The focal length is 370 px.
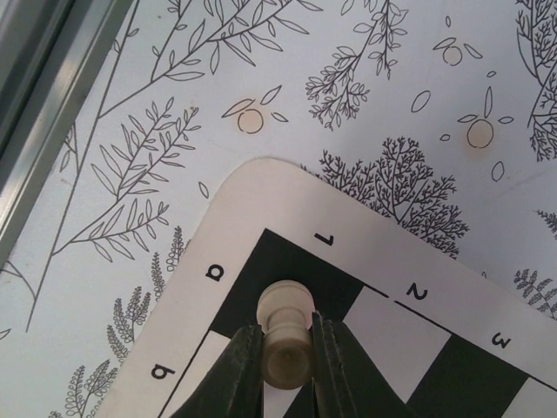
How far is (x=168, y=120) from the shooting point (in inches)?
4.24

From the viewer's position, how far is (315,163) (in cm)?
11.3

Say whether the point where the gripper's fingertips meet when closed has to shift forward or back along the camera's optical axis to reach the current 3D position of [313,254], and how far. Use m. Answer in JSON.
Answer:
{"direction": "forward", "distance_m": 0.022}

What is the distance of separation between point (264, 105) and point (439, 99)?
0.054 metres

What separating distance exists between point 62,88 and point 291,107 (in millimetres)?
64

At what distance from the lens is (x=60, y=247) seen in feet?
0.364

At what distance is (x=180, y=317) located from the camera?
116 mm

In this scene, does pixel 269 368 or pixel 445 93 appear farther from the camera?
pixel 445 93

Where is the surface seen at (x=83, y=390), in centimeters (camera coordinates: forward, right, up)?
(11.9, -6.2, -5.8)

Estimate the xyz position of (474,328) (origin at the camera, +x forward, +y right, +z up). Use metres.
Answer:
(0.127, 0.068, -0.041)

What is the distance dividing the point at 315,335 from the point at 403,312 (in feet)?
0.157

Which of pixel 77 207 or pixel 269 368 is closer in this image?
pixel 269 368

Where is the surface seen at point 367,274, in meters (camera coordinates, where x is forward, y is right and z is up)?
(0.120, 0.029, -0.021)

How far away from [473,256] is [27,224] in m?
0.140

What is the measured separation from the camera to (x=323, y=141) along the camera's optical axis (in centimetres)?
11.2

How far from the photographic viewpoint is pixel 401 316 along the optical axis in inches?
4.86

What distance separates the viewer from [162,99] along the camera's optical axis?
0.107m

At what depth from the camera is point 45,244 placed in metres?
0.110

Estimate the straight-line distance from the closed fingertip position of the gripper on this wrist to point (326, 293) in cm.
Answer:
2.8

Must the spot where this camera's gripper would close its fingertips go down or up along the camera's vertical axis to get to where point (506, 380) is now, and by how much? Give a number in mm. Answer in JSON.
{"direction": "down", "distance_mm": 27}

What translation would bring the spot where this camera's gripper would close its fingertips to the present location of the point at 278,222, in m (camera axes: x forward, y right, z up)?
(0.019, -0.004, 0.031)

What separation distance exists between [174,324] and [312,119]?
7.6 cm

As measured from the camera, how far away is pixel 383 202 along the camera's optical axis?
0.117m

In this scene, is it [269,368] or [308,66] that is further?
[308,66]
